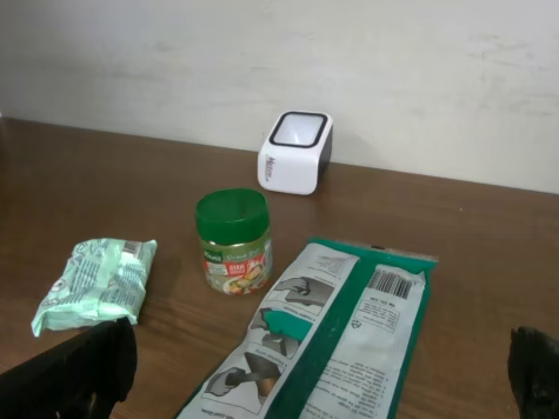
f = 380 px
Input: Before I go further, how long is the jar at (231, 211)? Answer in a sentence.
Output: Physically, the jar at (231, 211) is about 9.7 cm in length.
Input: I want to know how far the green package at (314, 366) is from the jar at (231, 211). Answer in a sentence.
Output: The distance of the green package at (314, 366) from the jar at (231, 211) is about 14.8 cm.
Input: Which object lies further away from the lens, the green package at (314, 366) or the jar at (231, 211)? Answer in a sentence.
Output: Comparing the jar at (231, 211) and the green package at (314, 366), the more distant object is the jar.
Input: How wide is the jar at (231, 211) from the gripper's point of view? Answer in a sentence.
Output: Measured across, the jar at (231, 211) comes to 6.2 cm.
